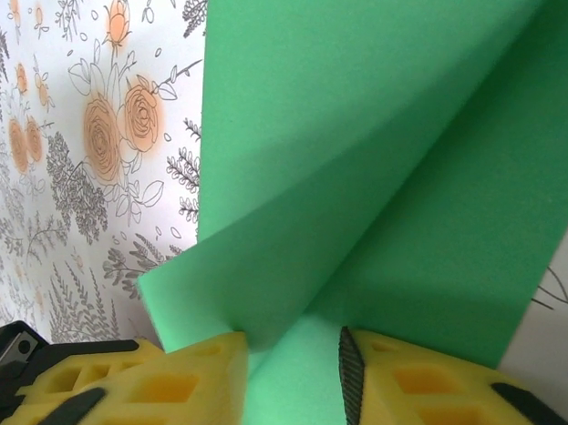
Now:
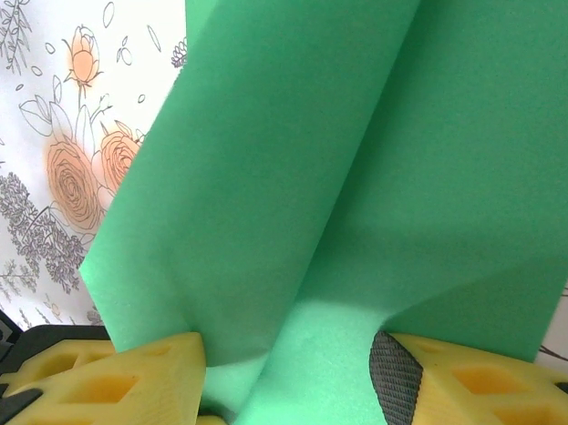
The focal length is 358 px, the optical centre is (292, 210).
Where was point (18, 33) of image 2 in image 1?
[73, 4]
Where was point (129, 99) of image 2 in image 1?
[149, 54]
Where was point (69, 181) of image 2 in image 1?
[99, 136]
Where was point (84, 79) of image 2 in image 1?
[117, 40]
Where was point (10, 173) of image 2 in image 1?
[57, 132]
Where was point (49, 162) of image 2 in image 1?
[86, 119]
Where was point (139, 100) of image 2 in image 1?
[156, 54]
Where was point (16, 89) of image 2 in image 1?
[68, 55]
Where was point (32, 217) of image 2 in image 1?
[69, 173]
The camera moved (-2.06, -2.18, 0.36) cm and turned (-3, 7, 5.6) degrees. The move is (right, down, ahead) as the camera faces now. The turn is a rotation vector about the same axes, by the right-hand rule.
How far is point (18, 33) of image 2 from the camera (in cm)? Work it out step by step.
In image 1: (73, 4)
Lens distortion: small
Without the rotation = (73, 4) rotated by (3, -7, -5.6) degrees = (-25, -15)
Disparity in y = -15 − 33 = -48 px
Pixels from centre = -15 − 210 = -225 px
Depth = (focal length × move down − pixels from centre × move ahead) / disparity = (358 × (-2.18) − (-225) × 0.36) / (-48) = (-780.44 − (-81)) / (-48) = -699.44 / (-48) = 14.6 cm
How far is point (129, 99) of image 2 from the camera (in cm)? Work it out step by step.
In image 1: (149, 54)
Lens distortion: small
Without the rotation = (149, 54) rotated by (3, -7, -5.6) degrees = (74, 39)
Disparity in y = 39 − 99 = -60 px
Pixels from centre = 39 − 210 = -171 px
Depth = (focal length × move down − pixels from centre × move ahead) / disparity = (358 × (-2.18) − (-171) × 0.36) / (-60) = (-780.44 − (-61.56)) / (-60) = -718.88 / (-60) = 12.0 cm
